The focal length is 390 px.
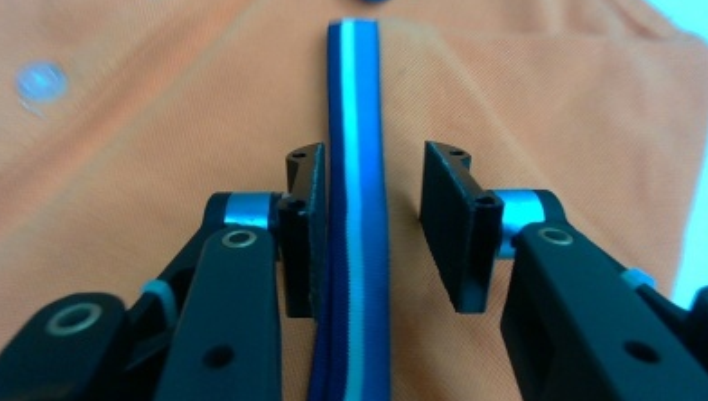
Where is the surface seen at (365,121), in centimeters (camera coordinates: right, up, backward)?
(0.3, 2.2, -10.9)

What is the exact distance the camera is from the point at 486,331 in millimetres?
107

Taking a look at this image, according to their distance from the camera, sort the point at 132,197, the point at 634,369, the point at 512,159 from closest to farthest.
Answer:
1. the point at 634,369
2. the point at 132,197
3. the point at 512,159

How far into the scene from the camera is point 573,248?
0.071 metres

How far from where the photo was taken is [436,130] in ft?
0.405

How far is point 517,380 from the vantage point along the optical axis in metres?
0.073

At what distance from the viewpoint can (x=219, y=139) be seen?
111mm

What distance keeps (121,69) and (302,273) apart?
87 mm

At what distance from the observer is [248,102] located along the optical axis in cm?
11.6

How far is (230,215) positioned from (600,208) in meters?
0.113

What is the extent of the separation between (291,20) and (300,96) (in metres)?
0.029

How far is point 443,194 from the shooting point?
3.47 inches

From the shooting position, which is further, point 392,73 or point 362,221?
point 392,73

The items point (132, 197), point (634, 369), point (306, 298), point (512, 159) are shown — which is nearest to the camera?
point (634, 369)

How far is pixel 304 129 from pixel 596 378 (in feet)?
0.301

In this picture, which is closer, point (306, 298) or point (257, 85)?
point (306, 298)

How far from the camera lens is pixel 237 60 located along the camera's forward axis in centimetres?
11.9

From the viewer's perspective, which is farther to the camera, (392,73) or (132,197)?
(392,73)

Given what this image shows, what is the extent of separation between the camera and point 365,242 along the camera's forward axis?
9.9 cm

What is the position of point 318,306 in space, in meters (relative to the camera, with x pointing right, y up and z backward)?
(-0.008, -0.022, -0.083)

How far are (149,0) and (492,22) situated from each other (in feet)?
0.382

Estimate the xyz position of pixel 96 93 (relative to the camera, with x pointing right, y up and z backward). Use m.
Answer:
(-0.075, 0.031, -0.111)

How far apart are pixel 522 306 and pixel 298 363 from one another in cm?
5.6
